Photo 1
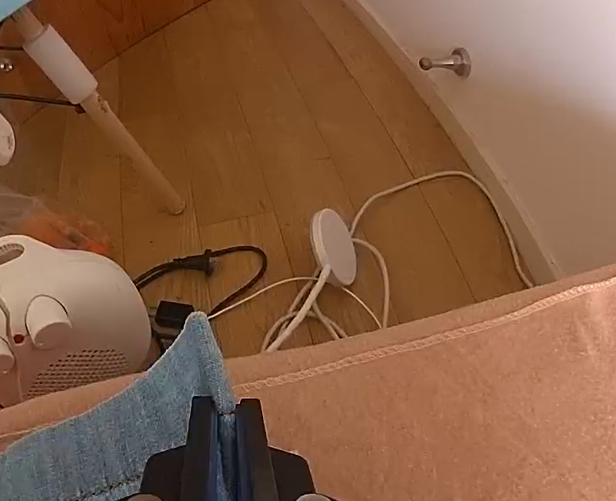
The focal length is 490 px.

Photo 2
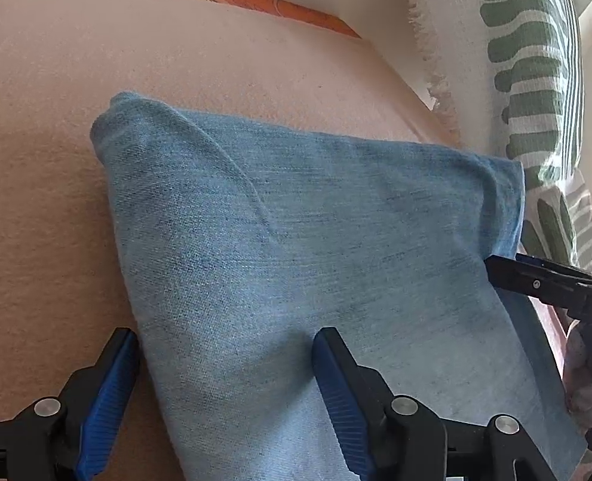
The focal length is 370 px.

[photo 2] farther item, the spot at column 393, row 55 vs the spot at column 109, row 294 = The spot at column 393, row 55.
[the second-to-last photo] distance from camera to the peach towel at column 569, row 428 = 16 cm.
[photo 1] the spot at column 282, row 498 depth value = 8 cm.
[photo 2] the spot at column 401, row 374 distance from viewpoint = 15 cm.
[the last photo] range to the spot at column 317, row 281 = 13 cm.
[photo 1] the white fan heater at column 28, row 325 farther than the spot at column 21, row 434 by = 18 cm.
